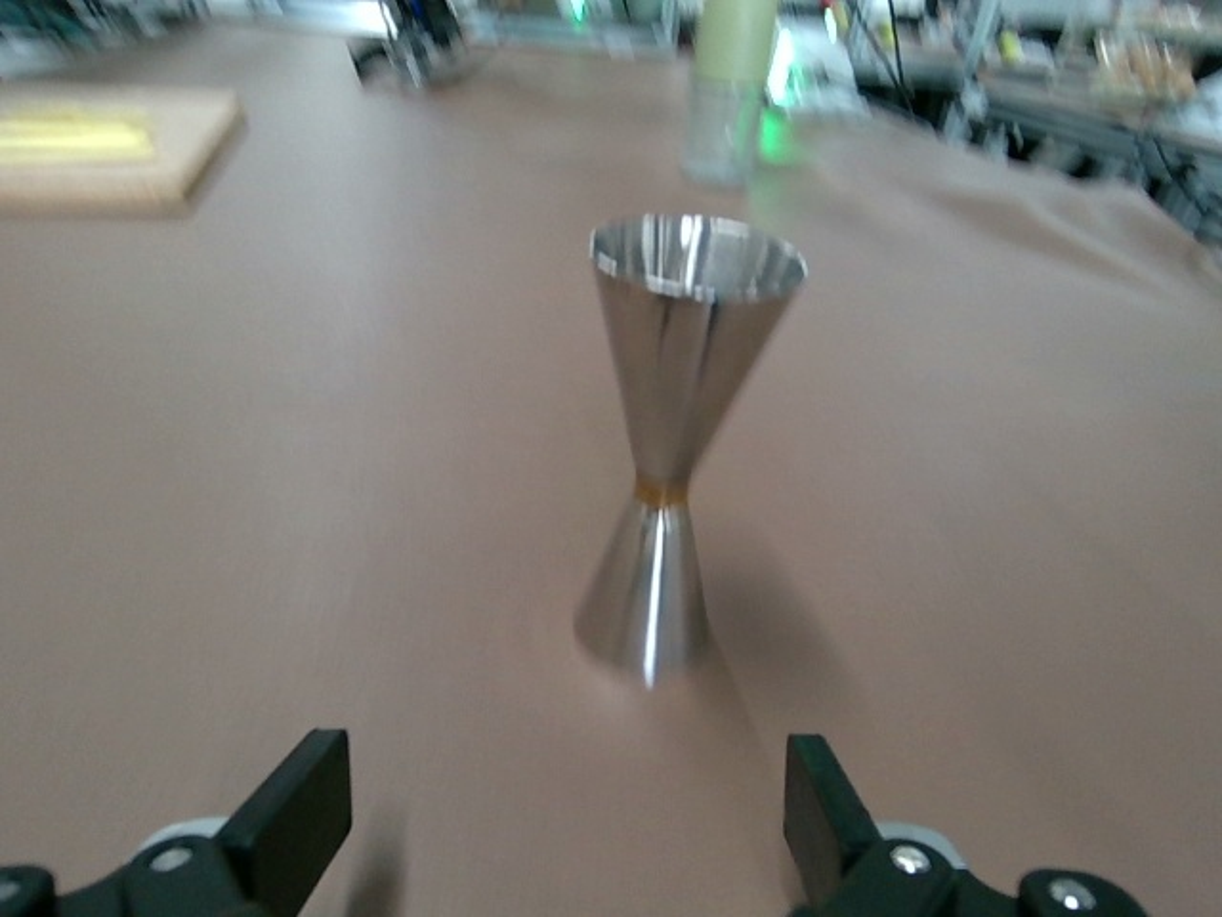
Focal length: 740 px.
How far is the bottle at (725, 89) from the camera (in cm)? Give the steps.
Real span ≈ 6.5 cm
Opposite edges: (692, 84), (764, 95)
Apparent span = √((764 − 692)² + (95 − 84)²) = 73 px
Depth = focal length × real span / apparent span = 740 × 6.5 / 73 = 65.9 cm
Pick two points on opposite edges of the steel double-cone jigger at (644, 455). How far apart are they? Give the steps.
Real span ≈ 12.2 cm
Opposite edges: (592, 651), (709, 218)
Apparent span = √((709 − 592)² + (651 − 218)²) = 449 px
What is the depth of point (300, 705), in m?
0.188
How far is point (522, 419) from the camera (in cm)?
31.5
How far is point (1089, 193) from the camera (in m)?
0.803
